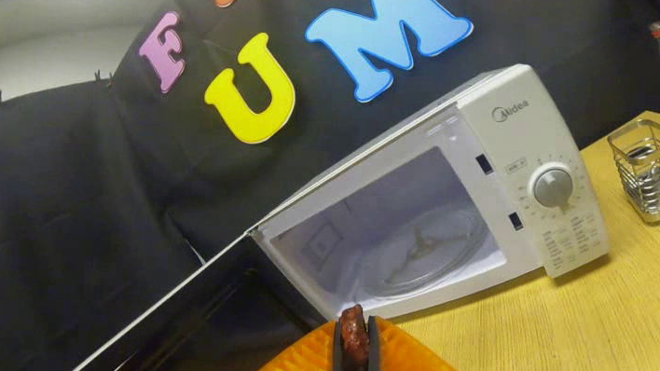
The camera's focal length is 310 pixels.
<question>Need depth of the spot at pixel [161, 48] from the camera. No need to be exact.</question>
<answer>0.94 meters</answer>
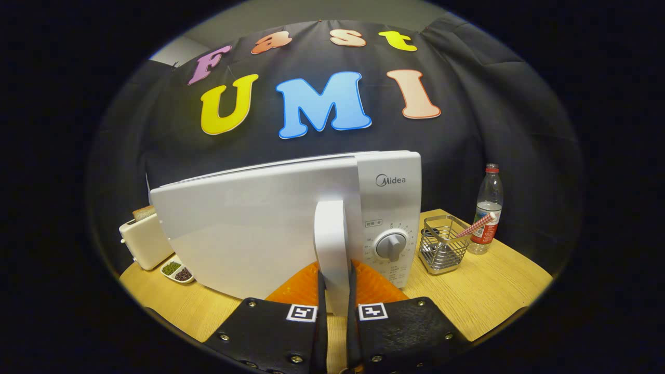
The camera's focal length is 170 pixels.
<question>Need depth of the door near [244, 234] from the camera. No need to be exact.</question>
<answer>0.14 meters</answer>
